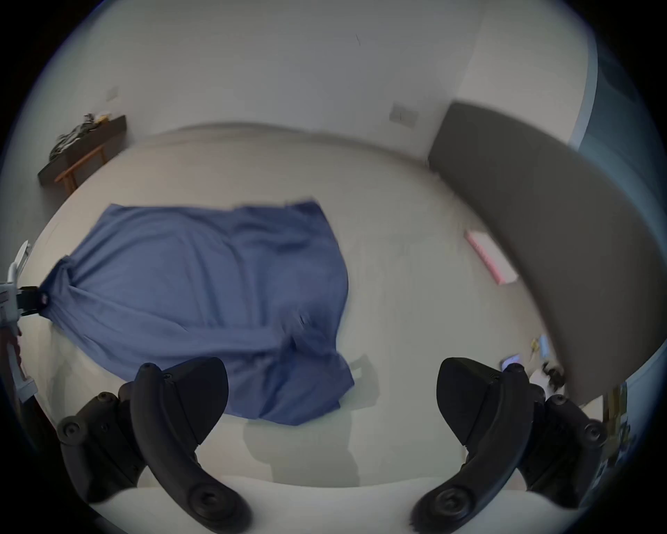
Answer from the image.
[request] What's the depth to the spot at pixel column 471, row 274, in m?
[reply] 0.412m from the camera.
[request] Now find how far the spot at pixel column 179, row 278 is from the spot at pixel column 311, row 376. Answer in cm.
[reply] They're about 25.3cm apart.
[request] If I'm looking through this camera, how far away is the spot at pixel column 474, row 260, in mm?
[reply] About 454mm.
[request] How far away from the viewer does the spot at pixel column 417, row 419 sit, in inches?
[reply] 7.8in or so.
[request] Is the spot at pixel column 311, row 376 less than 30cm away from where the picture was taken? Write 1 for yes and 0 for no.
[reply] 1
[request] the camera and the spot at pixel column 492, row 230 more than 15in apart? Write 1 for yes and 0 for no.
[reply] 1
